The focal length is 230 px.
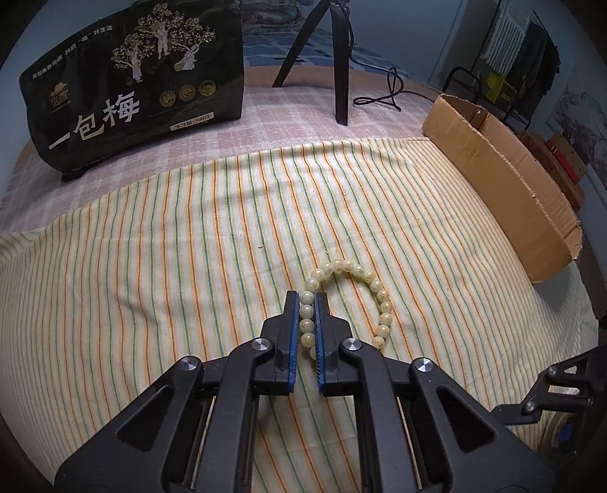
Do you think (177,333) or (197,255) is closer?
(177,333)

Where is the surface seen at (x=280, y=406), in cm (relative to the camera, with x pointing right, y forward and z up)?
(-1.2, 9.6, -8.4)

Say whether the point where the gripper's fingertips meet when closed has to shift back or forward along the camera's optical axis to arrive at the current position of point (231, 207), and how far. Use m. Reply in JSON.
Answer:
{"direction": "forward", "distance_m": 0.024}

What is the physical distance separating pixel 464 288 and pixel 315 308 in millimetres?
125

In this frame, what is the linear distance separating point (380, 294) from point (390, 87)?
40.2cm

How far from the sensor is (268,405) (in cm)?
9.5

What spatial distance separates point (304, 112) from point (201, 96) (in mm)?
121

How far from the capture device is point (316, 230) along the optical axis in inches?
6.10

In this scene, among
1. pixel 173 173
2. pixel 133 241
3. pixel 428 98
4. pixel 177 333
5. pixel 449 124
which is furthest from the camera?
pixel 428 98

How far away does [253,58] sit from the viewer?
0.42 meters

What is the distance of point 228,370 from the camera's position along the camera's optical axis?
0.06 m

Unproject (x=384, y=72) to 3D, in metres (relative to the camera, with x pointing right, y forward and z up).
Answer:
(0.218, 0.489, 0.455)

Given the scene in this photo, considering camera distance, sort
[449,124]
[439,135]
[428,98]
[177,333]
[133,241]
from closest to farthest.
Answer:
[177,333] → [133,241] → [449,124] → [439,135] → [428,98]

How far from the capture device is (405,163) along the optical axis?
213 millimetres

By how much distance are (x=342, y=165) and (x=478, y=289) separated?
0.515ft

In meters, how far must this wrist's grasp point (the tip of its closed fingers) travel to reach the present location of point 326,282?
0.02

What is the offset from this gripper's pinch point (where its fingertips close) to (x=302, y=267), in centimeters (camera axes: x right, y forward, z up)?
(-0.1, 0.9, 1.8)

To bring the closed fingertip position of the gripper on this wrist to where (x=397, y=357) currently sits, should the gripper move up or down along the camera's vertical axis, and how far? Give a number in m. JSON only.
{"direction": "down", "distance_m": 0.034}

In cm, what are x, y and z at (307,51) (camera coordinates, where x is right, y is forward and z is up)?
(0.9, 51.2, 54.0)

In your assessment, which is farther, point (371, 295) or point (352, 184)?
point (352, 184)

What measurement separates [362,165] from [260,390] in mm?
188

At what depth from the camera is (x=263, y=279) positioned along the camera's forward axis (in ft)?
0.43

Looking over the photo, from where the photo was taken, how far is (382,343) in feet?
0.39

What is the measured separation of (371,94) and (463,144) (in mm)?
183

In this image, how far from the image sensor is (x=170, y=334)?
106mm

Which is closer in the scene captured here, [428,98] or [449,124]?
[449,124]

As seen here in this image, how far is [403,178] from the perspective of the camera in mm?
201
